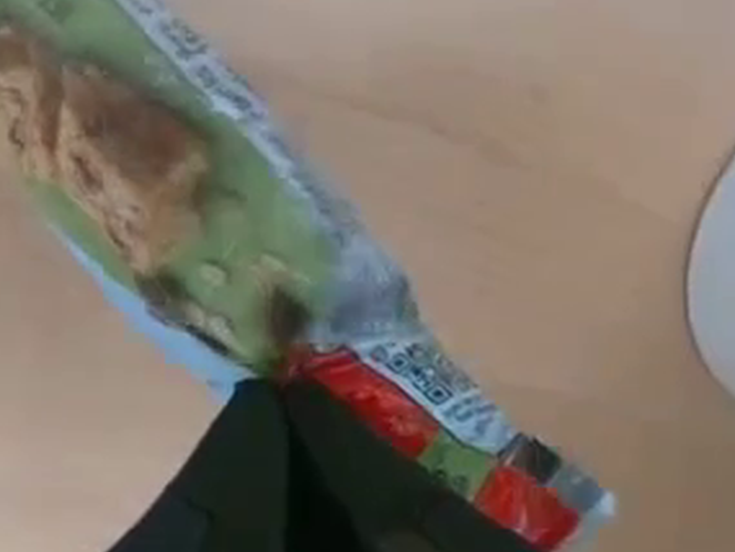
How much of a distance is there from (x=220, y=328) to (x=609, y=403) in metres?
0.132

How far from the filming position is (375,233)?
0.582 ft

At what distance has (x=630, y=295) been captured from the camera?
20.4 cm

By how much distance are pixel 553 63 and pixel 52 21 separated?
0.106 m

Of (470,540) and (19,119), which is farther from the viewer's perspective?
(19,119)

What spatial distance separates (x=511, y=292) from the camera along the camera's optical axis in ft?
0.635

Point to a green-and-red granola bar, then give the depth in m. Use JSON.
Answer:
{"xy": [137, 176], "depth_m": 0.107}

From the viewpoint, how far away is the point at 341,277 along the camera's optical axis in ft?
0.361

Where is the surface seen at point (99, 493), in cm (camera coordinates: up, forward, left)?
(-4.9, 17.8, 6.0)

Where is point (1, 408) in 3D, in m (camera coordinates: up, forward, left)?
(-0.028, 0.163, 0.077)

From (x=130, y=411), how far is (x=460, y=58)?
9.9 centimetres

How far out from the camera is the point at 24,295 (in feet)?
0.515

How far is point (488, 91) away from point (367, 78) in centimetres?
2.6

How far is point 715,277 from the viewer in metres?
0.203

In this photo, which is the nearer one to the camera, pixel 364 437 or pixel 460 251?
pixel 364 437

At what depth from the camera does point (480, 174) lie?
18.1 cm

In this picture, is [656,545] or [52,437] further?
[656,545]

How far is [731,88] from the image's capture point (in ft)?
0.638
